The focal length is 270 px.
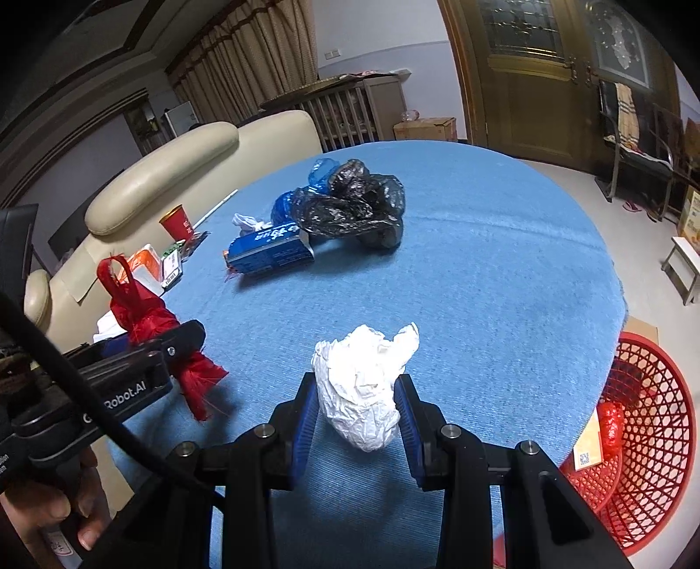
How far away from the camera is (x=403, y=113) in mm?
1912

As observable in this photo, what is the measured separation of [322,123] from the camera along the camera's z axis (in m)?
1.841

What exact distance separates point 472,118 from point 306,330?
2511mm

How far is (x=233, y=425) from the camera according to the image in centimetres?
18.8

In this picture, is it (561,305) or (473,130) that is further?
(473,130)

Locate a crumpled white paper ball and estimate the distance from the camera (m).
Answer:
(362, 385), 0.102 m

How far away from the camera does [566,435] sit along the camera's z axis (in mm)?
117

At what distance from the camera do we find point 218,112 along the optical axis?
273.8 centimetres

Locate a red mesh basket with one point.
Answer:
(647, 437)

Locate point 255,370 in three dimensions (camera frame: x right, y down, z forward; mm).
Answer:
(-86, 55, 222)

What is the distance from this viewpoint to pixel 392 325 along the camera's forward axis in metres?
0.217

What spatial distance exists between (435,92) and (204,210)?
2266mm

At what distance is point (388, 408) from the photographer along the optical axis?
0.338ft

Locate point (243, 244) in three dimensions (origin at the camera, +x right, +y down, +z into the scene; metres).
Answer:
(-0.123, -0.072, 0.276)

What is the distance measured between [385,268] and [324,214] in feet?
0.269

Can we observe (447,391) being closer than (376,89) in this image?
Yes

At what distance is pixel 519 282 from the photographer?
0.208 m

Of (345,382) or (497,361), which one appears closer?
(345,382)

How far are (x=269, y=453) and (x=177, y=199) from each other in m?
0.748
